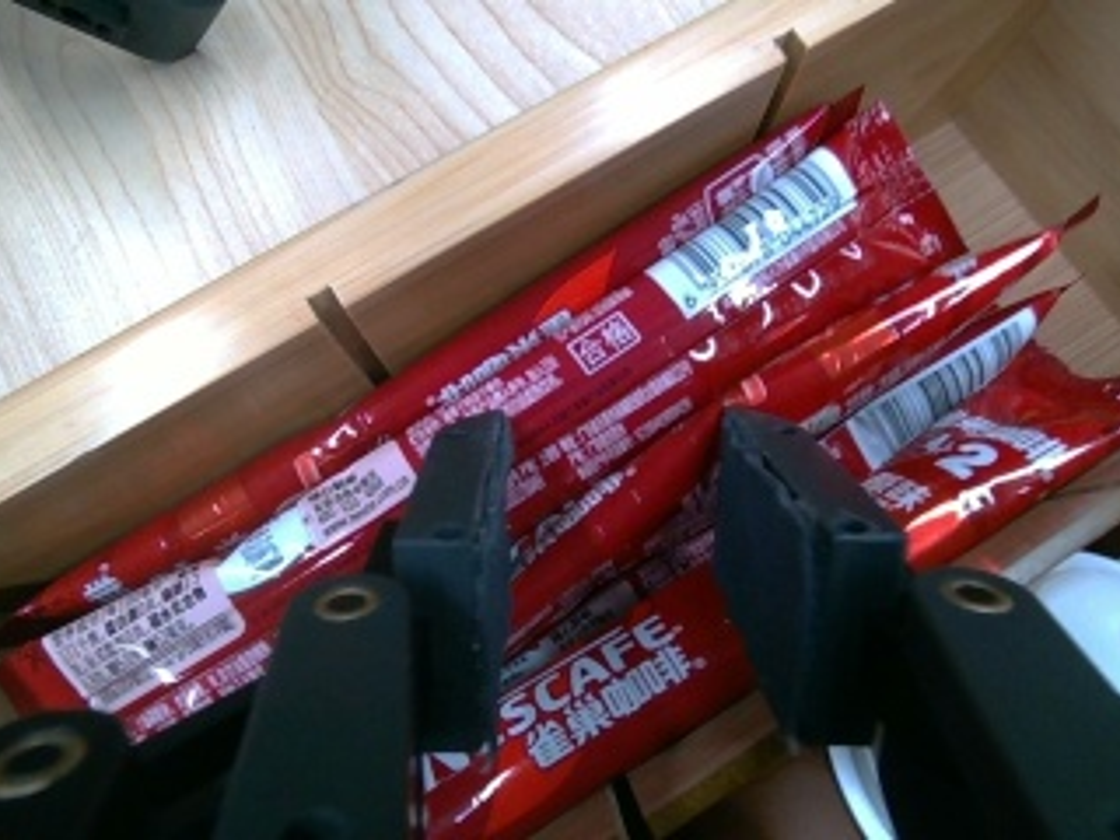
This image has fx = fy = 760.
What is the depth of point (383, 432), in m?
0.108
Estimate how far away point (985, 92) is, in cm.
15.8
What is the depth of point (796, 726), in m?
0.069
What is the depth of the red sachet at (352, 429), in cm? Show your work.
True size ≈ 14.1 cm
Endpoints: (13, 642), (850, 118)
Apparent size = √((850 − 13)² + (642 − 118)²) = 987 px
Depth = focal length × true size / apparent size = 760 × 14.1 / 987 = 10.9 cm
